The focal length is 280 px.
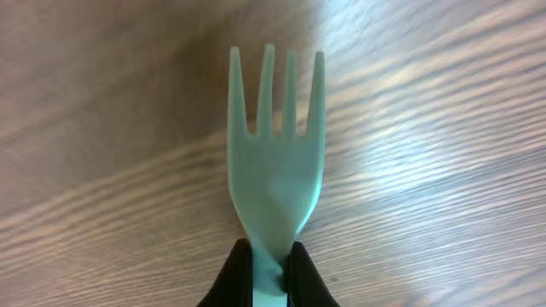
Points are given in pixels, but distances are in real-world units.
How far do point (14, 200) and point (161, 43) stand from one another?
0.137m

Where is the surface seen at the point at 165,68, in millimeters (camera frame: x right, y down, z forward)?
(-49, -39, 125)

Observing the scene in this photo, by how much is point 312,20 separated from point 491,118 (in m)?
0.097

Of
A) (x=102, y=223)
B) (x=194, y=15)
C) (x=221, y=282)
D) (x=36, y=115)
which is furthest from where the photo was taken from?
(x=102, y=223)

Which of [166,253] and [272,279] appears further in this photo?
[166,253]

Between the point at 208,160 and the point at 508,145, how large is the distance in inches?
5.96

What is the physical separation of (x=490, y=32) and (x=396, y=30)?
0.039m

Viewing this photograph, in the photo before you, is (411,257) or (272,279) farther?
(411,257)

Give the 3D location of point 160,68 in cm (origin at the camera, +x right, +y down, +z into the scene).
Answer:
(-5.1, -3.9, 12.5)

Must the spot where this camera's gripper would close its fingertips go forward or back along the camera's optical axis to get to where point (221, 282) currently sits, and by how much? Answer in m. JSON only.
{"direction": "back", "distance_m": 0.030}

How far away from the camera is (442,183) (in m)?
0.148

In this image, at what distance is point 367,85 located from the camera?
0.411 ft

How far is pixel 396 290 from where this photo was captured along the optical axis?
188 millimetres

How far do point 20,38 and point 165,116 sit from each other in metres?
0.068

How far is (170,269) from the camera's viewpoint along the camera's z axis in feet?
0.609

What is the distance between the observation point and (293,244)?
0.089 meters

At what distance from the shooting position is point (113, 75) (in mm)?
127

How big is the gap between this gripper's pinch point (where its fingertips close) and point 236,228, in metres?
0.076

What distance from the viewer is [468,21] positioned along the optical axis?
112 millimetres

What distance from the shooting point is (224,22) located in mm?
115

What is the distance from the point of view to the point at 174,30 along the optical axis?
11.7 centimetres

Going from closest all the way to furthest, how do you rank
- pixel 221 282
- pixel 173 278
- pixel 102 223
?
pixel 221 282, pixel 102 223, pixel 173 278

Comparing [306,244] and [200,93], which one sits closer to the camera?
[200,93]

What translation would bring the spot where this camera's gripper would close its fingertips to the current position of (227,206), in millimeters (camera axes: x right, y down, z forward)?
(-26, -4, 64)

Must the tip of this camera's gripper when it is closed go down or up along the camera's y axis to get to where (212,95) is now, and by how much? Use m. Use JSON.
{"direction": "up", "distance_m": 0.061}

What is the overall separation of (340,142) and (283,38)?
5.7cm

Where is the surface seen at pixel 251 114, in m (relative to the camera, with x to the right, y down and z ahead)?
(-0.011, -0.019, 0.133)
